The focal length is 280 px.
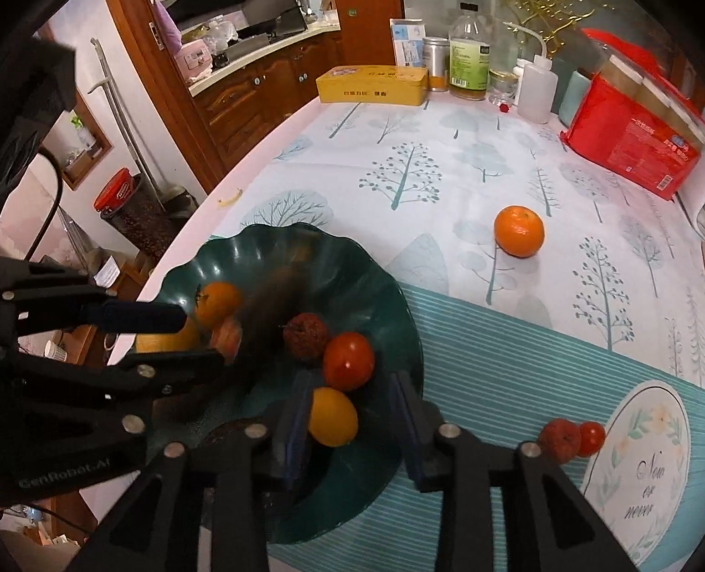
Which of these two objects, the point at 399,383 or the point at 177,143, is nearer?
the point at 399,383

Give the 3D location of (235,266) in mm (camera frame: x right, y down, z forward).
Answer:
(-100, -17, 223)

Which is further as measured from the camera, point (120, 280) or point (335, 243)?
point (120, 280)

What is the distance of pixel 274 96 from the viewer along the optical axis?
4.039 ft

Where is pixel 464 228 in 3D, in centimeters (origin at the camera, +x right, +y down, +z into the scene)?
(10.0, -5.3, 23.2)

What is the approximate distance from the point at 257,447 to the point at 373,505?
117 millimetres

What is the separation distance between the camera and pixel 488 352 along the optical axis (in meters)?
0.17

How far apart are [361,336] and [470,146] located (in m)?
0.29

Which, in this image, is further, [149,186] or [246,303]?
[149,186]

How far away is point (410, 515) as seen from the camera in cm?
12.6

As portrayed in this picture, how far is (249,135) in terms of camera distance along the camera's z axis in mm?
1179

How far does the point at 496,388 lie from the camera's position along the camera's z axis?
16.1 centimetres

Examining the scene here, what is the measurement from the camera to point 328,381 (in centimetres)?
15.8

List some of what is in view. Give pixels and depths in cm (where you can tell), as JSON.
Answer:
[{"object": "tangerine", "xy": [518, 231], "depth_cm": 19.0}, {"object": "wrinkled red fruit", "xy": [559, 440], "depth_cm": 11.6}, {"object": "yellow-orange fruit", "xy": [331, 415], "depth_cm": 13.9}, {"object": "small tomato", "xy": [591, 438]}, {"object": "dish", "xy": [268, 238], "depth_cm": 22.3}]

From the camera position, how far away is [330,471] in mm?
138

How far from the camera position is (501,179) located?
26.5 cm

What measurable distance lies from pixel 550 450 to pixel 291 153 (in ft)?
1.33

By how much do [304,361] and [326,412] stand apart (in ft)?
0.14
